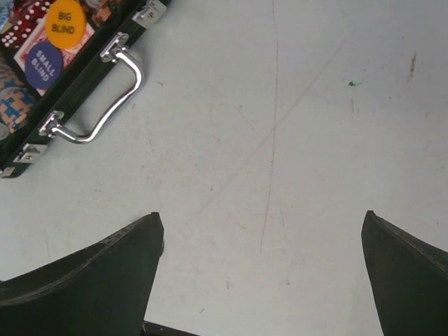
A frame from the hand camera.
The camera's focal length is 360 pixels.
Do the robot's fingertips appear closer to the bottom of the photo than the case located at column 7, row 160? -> yes
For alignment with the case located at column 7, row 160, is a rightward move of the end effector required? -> no
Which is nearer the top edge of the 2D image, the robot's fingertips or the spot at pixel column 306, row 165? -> the spot at pixel column 306, row 165
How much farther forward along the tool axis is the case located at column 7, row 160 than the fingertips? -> 0.172 m
